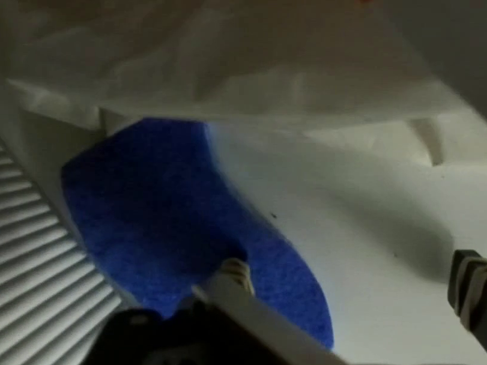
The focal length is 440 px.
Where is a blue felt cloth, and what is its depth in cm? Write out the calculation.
Location: (164, 222)
Endpoints: (137, 299), (254, 215)
Size in the image = √((254 - 137)² + (299 - 215)²) = 144 px
Actual size ≈ 5.7 cm
Distance from the camera = focal length · actual size / size in the image = 440 · 5.7 / 144 = 17.4 cm
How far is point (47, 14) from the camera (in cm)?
16.2
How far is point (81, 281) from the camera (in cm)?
18.4
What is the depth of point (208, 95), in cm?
15.6
